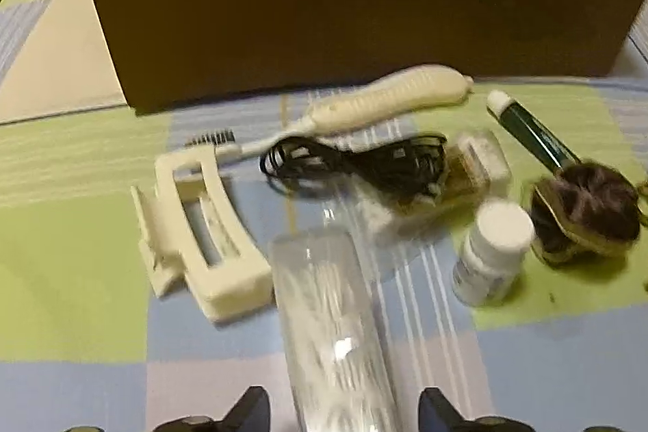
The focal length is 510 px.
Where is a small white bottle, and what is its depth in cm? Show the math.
Location: (498, 242)
Edge pixels: (462, 241), (521, 266)
Size in pixels = √((521 - 462)² + (266 - 241)²) = 64 px
Actual size ≈ 2.5 cm
Depth = focal length × actual size / size in pixels = 510 × 2.5 / 64 = 19.9 cm
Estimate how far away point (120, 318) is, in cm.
20.8
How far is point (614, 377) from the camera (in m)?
0.207
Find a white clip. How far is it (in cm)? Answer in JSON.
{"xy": [228, 287], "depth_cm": 19.5}
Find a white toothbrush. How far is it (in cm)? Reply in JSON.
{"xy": [407, 90], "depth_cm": 27.3}
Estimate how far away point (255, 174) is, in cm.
25.1
